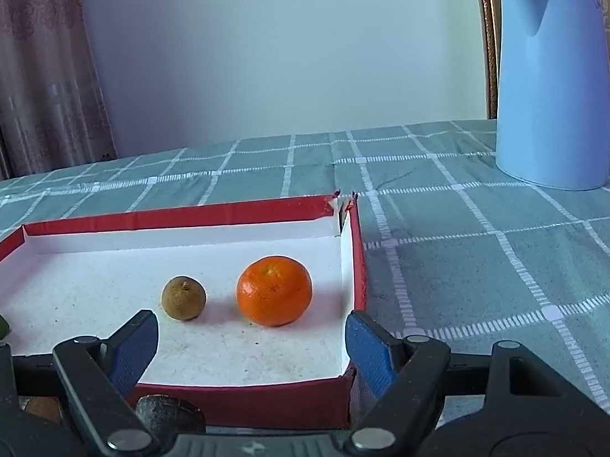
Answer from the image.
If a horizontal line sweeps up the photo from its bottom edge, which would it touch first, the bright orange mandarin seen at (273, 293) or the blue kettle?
The bright orange mandarin
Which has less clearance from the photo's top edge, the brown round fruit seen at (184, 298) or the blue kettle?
The blue kettle
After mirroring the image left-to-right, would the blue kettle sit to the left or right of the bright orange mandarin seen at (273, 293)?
Left
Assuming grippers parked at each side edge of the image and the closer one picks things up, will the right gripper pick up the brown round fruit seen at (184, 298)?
No
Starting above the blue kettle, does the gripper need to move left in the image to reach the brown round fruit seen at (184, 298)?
Yes
